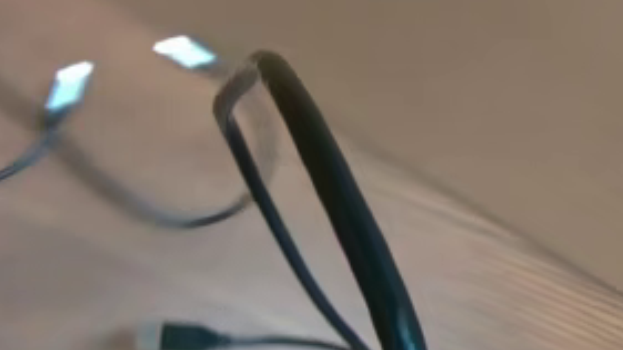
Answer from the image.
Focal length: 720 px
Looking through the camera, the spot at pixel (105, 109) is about 20.8in away.
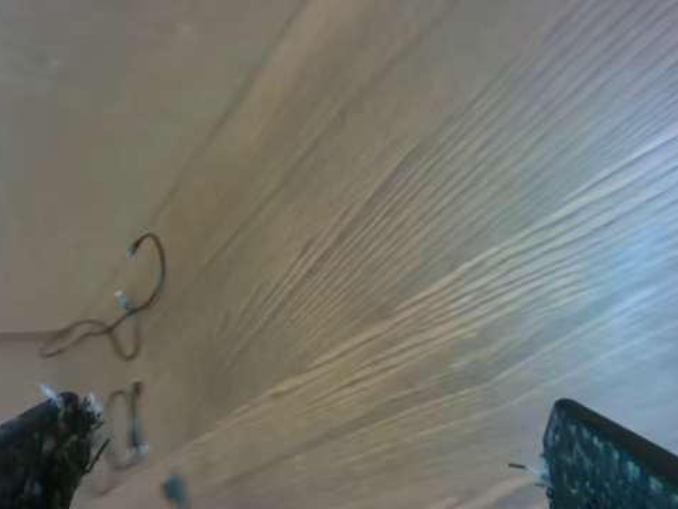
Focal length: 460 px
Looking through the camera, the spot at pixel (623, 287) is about 12.3in away.
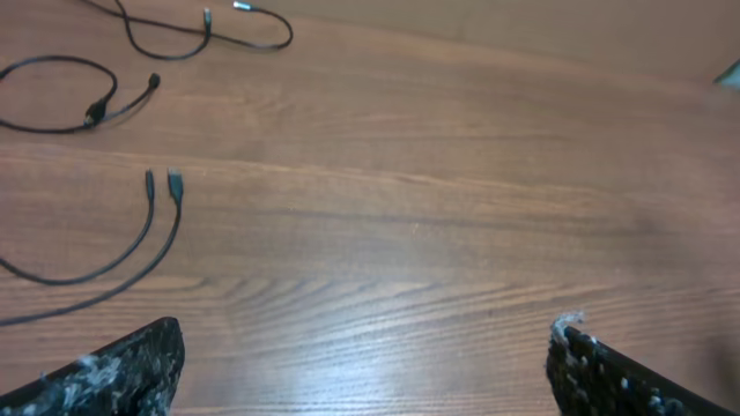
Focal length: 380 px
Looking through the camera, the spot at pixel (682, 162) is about 27.3in away.
